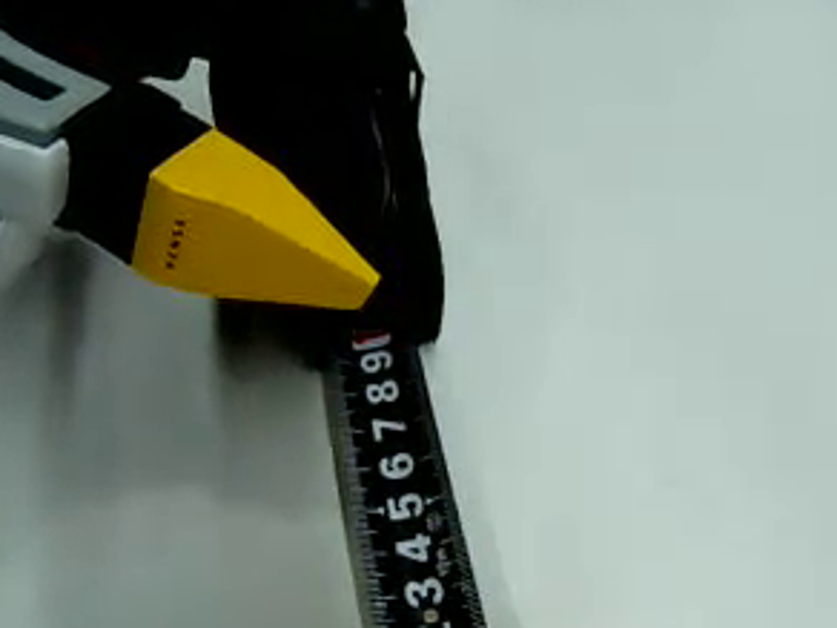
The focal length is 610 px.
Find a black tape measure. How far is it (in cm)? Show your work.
Position in the image: (405, 531)
Endpoints: (353, 549), (459, 523)
Size in pixels = sqrt((459 - 353)^2 + (549 - 523)^2) = 109 px
Actual size: about 2.2 cm
Distance = focal length * actual size / size in pixels = 610 * 2.2 / 109 = 12.3 cm
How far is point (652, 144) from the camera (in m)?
0.196
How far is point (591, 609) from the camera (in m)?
0.130
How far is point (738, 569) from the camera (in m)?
0.130
